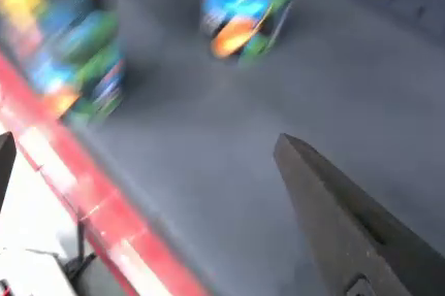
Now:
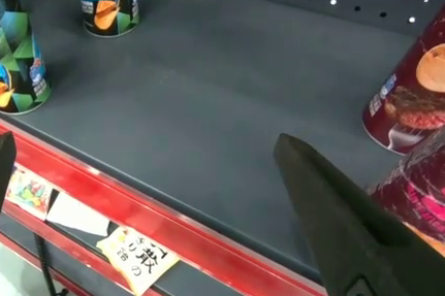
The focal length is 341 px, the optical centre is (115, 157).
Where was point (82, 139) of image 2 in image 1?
[159, 201]
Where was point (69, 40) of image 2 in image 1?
[177, 50]
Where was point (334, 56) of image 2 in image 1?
out of view
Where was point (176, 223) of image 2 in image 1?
out of view
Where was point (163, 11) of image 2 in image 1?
[310, 40]
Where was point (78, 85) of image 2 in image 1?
[174, 119]
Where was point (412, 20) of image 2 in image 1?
out of view
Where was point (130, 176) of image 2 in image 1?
[206, 277]
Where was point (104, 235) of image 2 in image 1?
hidden
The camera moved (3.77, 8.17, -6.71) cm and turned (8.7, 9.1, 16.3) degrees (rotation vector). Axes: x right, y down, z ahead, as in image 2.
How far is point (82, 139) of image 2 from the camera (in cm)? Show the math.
Same point in image 1: (159, 201)
Lens distortion: small
Without the rotation = (159, 201) rotated by (-8.7, -9.1, -16.3) degrees = (124, 247)
Parallax in y = 247 - 139 = 108 px
Pixels from centre = 247 - 157 = 90 px
Depth = (focal length * move down - pixels from centre * move ahead) / parallax = (341 * 8.17 - 90 * (-6.71)) / 108 = (2785.97 - (-603.9)) / 108 = 3389.87 / 108 = 31.4 cm
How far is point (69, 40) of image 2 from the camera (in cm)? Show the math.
Same point in image 1: (177, 50)
Lens distortion: small
Without the rotation = (177, 50) rotated by (-8.7, -9.1, -16.3) degrees = (98, 100)
Parallax in y = 100 - 40 = 60 px
Pixels from centre = 100 - 157 = -57 px
Depth = (focal length * move down - pixels from centre * move ahead) / parallax = (341 * 8.17 - (-57) * (-6.71)) / 60 = (2785.97 - 382.47) / 60 = 2403.5 / 60 = 40.1 cm
